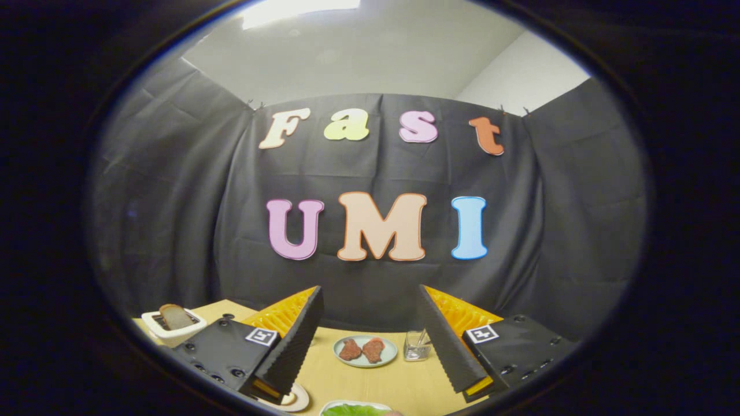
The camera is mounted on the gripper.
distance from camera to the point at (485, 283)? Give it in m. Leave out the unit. 0.643
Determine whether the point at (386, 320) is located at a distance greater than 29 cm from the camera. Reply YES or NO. YES.
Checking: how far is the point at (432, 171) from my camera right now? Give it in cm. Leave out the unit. 72.4
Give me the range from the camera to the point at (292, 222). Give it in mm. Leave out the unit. 746
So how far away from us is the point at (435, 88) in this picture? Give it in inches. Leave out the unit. 58.4
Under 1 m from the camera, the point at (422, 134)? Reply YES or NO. YES.
